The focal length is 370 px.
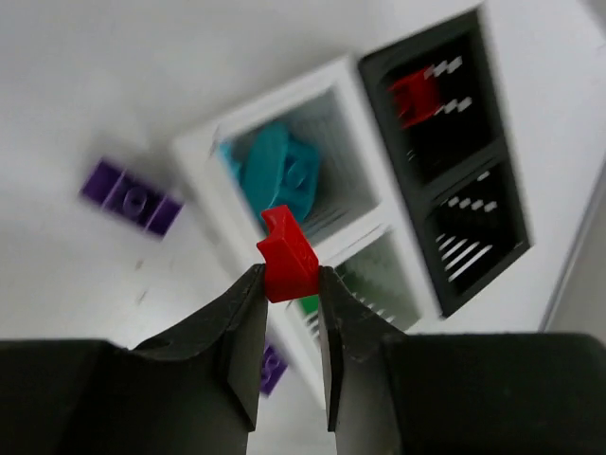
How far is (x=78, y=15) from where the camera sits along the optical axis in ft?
0.818

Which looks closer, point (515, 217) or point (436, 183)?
point (436, 183)

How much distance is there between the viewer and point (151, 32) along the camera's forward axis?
0.270 metres

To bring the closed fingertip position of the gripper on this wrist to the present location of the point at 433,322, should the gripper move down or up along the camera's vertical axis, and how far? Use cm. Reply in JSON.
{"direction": "down", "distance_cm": 4.9}

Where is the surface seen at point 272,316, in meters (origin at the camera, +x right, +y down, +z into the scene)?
(-0.019, 0.047, 0.211)

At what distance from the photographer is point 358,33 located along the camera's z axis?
343 mm

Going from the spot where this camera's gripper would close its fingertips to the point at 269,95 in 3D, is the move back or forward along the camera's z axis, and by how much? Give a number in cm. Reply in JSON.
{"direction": "forward", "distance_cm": 3.6}

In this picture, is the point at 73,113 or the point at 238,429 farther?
the point at 73,113

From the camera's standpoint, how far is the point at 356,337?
76 millimetres

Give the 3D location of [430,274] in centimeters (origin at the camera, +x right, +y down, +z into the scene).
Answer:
(8.7, 2.9, 25.8)

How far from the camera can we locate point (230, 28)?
11.55 inches

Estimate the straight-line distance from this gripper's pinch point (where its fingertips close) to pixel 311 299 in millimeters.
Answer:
157

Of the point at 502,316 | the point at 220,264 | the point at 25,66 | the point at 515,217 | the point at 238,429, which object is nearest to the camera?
the point at 238,429

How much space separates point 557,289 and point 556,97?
0.290 meters

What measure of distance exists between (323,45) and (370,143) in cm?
16.3

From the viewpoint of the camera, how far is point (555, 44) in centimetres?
46.8

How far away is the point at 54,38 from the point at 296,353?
26.1cm

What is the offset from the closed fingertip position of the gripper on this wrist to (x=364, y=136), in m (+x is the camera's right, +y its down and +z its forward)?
(0.040, -0.072, 0.065)

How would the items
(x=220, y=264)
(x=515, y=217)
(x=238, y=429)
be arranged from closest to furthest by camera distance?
(x=238, y=429) < (x=515, y=217) < (x=220, y=264)

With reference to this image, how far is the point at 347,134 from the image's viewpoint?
21.5 cm

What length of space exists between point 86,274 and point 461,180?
283mm

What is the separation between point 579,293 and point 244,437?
2.270ft

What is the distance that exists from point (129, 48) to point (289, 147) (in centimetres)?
14.3

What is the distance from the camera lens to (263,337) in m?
0.132

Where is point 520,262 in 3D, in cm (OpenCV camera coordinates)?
(30.0, 4.1, 51.3)

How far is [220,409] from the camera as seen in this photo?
0.226ft

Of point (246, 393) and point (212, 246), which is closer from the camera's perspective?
point (246, 393)
